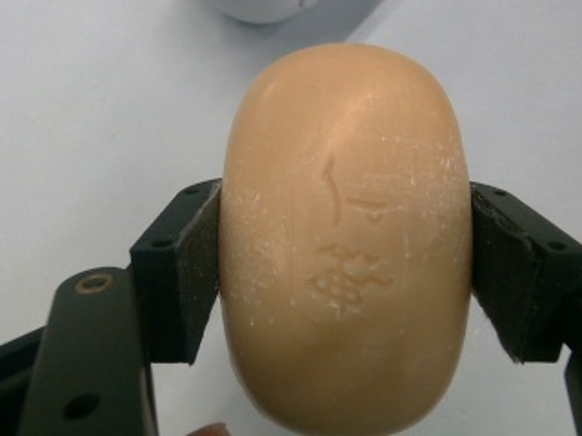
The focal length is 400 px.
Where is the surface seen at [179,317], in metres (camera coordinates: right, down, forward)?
(-0.021, 0.019, 0.077)

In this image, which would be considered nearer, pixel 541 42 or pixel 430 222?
pixel 430 222

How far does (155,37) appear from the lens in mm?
224

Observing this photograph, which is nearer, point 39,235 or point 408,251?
point 408,251

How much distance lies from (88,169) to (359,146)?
17.7cm

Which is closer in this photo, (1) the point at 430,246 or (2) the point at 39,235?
(1) the point at 430,246

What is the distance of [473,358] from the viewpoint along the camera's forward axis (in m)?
0.186

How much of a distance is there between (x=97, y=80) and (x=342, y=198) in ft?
0.644

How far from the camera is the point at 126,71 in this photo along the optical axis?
0.221 metres

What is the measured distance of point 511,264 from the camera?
7.8cm

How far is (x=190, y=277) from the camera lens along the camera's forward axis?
0.261 feet

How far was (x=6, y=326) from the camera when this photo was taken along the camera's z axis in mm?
198

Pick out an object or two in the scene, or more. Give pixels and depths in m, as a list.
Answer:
- soap bar (344,238): 0.077 m

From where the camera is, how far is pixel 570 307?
0.234 ft

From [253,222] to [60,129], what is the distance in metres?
0.181

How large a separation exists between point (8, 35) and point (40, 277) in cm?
13.7

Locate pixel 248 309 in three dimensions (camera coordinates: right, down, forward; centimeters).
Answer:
(-0.9, 1.9, 8.2)

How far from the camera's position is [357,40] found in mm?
220
